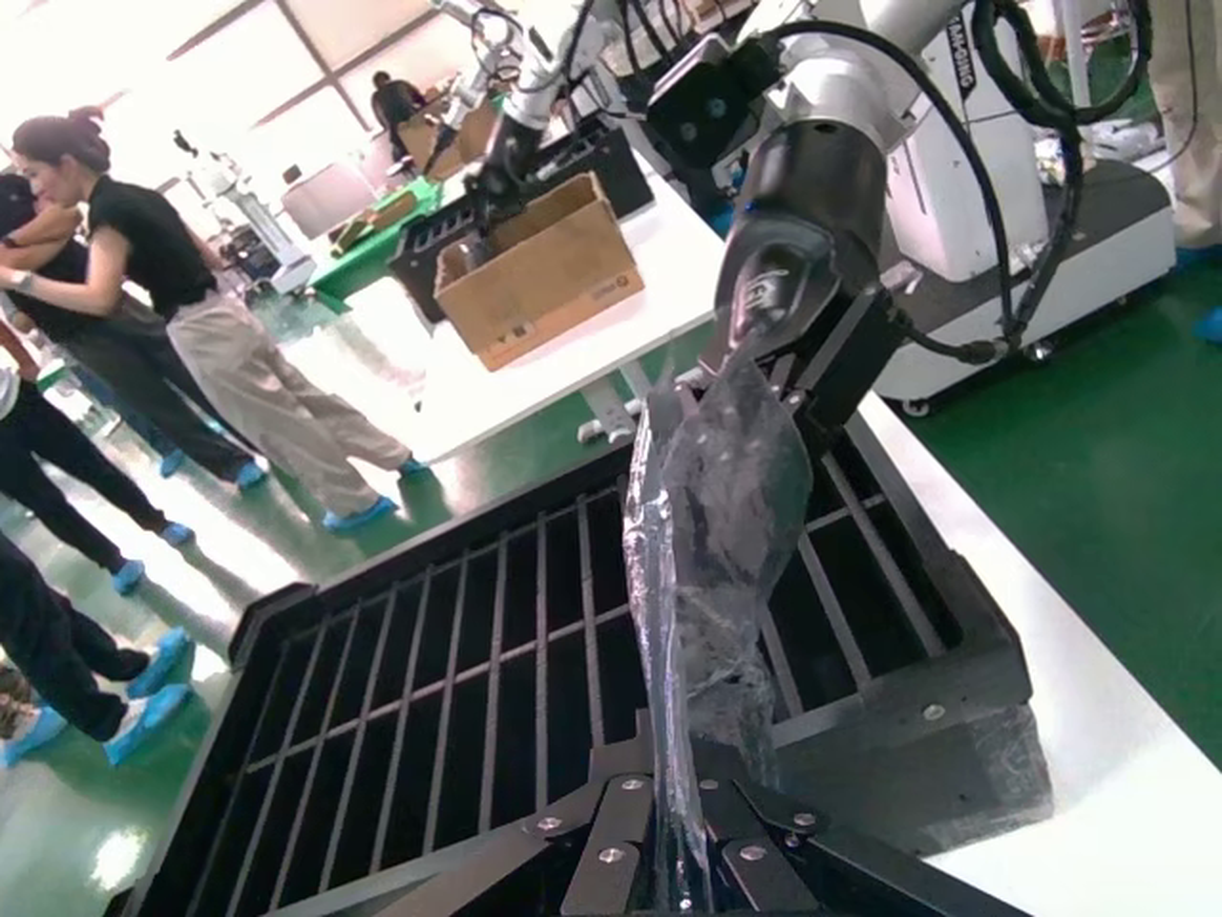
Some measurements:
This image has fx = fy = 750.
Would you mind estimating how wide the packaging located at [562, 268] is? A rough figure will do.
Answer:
Roughly 0.30 meters
